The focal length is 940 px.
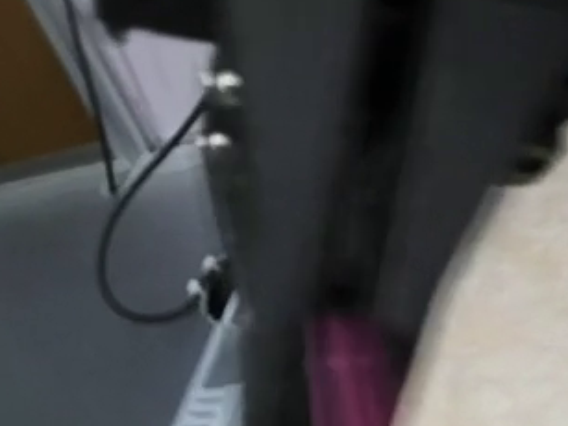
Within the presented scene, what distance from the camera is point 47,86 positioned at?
1.555 meters

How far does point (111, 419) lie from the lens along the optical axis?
558mm

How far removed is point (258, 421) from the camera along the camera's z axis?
0.131m

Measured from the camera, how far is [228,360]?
56.2cm

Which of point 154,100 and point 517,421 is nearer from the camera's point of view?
point 517,421

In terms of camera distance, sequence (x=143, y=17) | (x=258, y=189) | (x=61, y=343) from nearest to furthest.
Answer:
(x=258, y=189) → (x=143, y=17) → (x=61, y=343)

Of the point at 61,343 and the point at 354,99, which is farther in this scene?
the point at 61,343

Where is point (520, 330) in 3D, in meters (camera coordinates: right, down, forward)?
(0.126, 0.061, 0.492)

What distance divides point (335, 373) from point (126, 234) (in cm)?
63.3

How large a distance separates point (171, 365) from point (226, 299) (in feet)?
0.204

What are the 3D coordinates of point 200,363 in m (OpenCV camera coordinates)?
(-0.051, 0.092, 0.569)

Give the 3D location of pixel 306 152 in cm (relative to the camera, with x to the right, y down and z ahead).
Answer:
(0.3, -0.8, 12.8)

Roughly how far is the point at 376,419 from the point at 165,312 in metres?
0.533

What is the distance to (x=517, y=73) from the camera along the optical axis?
0.131 meters

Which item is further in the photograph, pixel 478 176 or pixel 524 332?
pixel 524 332

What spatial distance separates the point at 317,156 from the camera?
0.128 m

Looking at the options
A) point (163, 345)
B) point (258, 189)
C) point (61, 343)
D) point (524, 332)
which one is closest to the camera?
point (258, 189)

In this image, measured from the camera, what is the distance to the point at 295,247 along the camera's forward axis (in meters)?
0.129

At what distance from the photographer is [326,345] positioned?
0.125 metres

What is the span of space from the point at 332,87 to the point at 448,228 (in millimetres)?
26

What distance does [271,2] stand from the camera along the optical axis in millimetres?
128

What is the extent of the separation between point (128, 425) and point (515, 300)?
0.237 m

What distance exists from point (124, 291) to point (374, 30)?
0.549 metres
